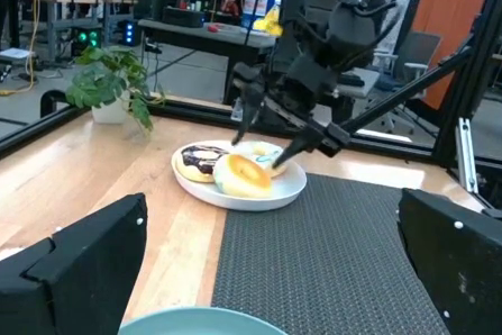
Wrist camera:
Prompt: How long is the yellow donut at x=242, y=179? Measure in centimetres.
Response: 7.8 centimetres.

Prompt: Which is closest to the camera between the teal plate and the chocolate donut at x=197, y=159?
Response: Should be the teal plate.

